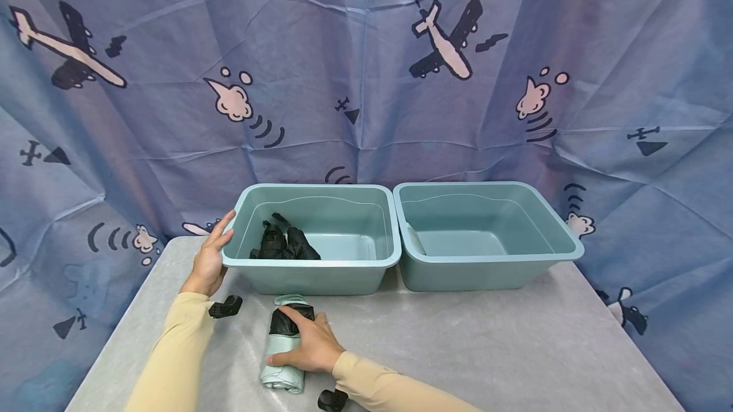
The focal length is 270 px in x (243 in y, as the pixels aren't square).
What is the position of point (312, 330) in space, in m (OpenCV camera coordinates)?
(-0.069, 0.224, 0.447)

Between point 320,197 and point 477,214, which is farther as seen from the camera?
point 477,214

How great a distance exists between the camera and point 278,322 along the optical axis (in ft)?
1.697

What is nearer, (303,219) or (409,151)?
(409,151)

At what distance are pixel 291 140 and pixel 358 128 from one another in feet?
0.488

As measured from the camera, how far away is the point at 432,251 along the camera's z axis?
73.0cm

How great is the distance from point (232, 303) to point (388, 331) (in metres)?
0.296

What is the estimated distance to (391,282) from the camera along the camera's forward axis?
0.621m

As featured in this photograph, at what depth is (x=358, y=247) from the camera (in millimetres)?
695

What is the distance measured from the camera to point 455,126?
56.3 cm

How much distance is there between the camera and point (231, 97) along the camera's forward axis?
0.509 meters

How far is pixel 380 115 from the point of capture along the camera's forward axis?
1.693 ft

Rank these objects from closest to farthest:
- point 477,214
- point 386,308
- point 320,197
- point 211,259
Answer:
point 211,259, point 386,308, point 320,197, point 477,214

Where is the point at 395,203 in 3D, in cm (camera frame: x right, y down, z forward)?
(8.4, -0.7, 56.7)

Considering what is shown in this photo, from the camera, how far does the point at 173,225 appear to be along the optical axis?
0.705 m

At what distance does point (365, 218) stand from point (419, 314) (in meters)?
0.264

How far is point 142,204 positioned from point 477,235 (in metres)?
0.833

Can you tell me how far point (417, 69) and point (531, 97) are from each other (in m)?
0.253

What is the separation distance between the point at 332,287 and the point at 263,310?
5.89 inches

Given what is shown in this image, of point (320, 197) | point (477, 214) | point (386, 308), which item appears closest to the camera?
point (386, 308)

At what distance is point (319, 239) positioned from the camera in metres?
0.707

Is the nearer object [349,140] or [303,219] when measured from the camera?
[349,140]

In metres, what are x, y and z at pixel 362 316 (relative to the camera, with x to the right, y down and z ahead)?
(0.016, 0.250, 0.565)
